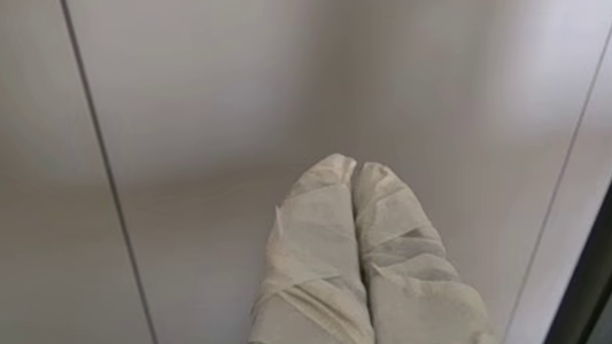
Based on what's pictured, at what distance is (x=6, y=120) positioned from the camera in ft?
1.92

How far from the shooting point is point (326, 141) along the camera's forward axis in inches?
27.10

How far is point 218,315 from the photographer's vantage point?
83.7 centimetres

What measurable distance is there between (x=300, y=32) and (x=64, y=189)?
0.25 metres

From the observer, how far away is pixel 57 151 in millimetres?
619

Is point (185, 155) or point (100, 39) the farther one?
point (185, 155)

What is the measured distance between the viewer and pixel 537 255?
911mm

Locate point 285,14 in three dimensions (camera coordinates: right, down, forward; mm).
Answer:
(-18, -121, 588)

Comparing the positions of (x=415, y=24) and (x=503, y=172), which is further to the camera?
(x=503, y=172)

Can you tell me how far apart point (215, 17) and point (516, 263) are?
1.704 feet

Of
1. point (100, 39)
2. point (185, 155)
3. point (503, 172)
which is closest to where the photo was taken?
point (100, 39)

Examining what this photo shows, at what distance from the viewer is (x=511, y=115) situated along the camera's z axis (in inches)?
28.70

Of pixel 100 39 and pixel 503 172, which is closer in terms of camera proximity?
pixel 100 39

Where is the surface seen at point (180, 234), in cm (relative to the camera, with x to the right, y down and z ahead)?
(-12.4, 6.1, 72.7)

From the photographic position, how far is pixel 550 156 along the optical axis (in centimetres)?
78.8

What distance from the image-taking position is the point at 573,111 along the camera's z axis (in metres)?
0.75

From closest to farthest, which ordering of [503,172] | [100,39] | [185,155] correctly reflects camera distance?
[100,39], [185,155], [503,172]

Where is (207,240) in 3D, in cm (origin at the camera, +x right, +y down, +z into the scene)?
(-10.0, 6.8, 74.2)

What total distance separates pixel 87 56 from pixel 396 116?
27.9 centimetres

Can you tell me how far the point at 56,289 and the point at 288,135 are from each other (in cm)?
28.4

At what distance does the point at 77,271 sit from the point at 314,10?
34.7cm

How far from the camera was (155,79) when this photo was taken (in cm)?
59.6

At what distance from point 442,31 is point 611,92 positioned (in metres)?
0.22
